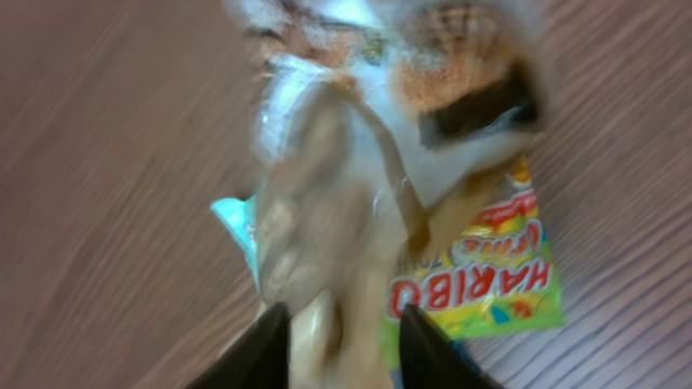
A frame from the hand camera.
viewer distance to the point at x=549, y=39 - 21.8 cm
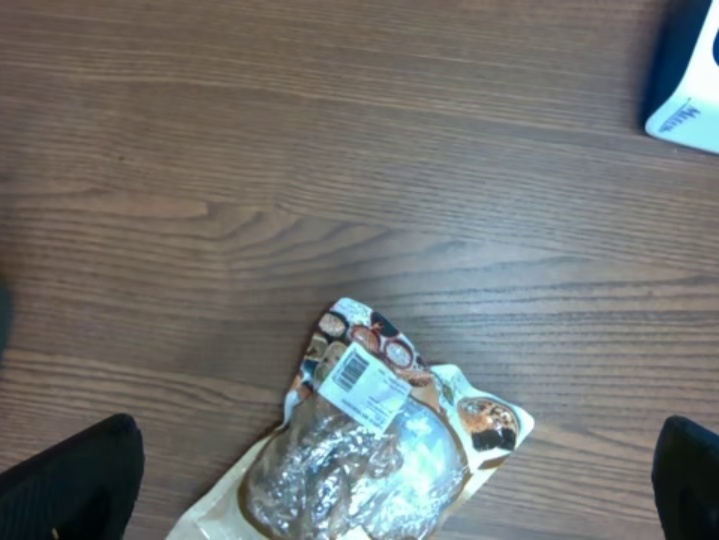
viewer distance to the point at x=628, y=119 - 35.0 cm
